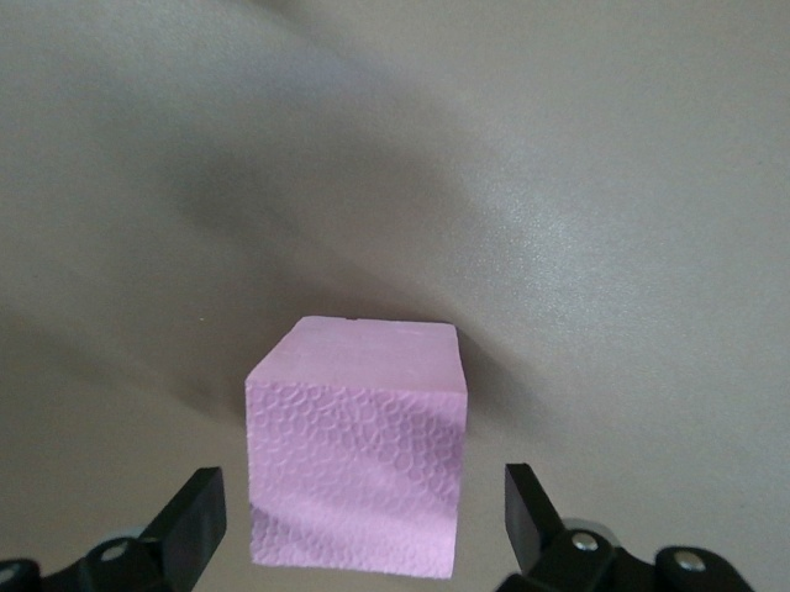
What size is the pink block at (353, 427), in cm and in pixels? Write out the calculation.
Actual span ≈ 8.0 cm
Endpoints: (346, 568), (360, 321)
Span in pixels = √((360 - 346)² + (568 - 321)²) = 247 px
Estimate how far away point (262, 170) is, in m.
0.176
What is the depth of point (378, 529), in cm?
13.1
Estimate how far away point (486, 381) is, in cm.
18.8
